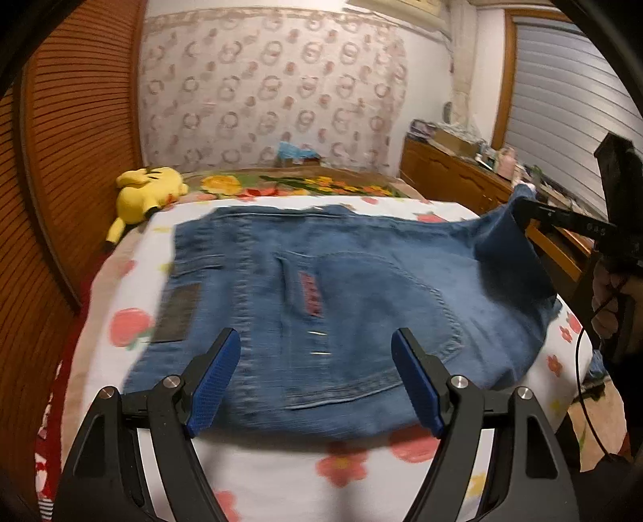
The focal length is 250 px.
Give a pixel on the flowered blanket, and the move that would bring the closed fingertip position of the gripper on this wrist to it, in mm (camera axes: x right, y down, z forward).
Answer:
(281, 474), offset (-20, 89, -18)

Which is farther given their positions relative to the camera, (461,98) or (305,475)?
(461,98)

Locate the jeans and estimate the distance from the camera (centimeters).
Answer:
(362, 297), 21.4 centimeters

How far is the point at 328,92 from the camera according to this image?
1.600m

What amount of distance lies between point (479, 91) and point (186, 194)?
7.446 ft

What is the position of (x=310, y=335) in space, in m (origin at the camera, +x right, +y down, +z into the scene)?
(-0.003, 0.047, 0.178)

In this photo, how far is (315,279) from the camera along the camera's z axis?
226mm

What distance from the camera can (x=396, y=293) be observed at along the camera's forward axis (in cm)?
21.7

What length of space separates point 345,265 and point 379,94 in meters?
2.075

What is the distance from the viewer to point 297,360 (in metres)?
0.158

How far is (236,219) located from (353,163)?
2.008 metres

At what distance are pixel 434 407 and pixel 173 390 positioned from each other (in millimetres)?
83

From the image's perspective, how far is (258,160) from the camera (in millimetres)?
1844

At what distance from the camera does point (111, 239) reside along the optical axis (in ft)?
2.071

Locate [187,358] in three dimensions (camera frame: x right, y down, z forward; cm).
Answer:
(-8.8, 6.0, 14.8)

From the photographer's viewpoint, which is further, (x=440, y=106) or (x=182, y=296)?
(x=440, y=106)

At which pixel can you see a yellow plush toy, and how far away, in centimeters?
(147,193), 68.0 centimeters

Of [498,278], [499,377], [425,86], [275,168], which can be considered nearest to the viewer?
[499,377]

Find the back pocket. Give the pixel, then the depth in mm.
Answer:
(386, 305), 206 mm

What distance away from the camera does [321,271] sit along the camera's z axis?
23.4 cm

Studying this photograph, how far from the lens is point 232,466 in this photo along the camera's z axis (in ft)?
0.366
